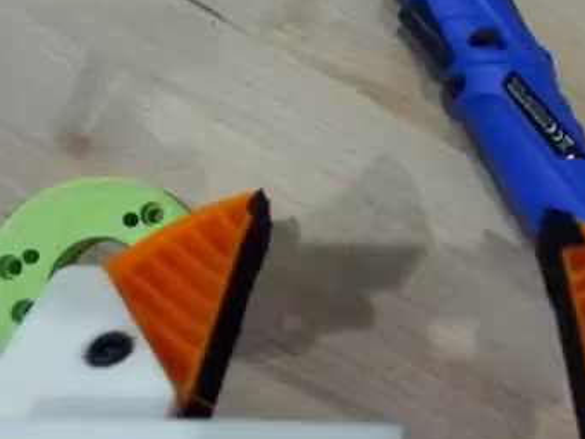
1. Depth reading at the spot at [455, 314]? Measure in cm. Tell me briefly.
About 30 cm from the camera.
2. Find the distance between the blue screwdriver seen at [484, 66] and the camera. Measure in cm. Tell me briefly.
Close to 27 cm.
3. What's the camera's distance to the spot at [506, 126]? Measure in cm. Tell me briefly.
Looks like 27 cm.
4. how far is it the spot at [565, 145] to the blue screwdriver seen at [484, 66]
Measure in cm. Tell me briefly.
approx 5 cm
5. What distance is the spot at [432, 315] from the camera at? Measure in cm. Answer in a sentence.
It's roughly 30 cm from the lens.
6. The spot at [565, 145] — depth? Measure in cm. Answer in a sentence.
It's about 26 cm away.
